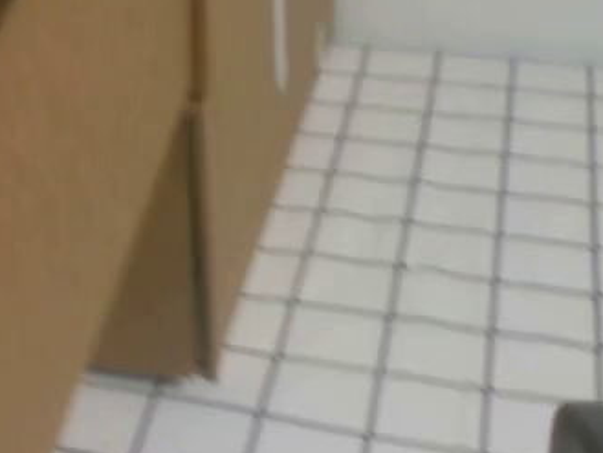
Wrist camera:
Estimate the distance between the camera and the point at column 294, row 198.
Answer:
Roughly 624 mm
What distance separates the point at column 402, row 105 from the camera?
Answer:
Roughly 710 mm
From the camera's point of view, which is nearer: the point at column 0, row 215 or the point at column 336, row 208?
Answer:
The point at column 0, row 215
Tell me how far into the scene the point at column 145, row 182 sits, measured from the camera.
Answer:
Roughly 369 mm
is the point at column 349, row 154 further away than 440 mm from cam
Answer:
Yes
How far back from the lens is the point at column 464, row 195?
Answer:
Roughly 628 mm
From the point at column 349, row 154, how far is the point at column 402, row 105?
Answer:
Roughly 69 mm
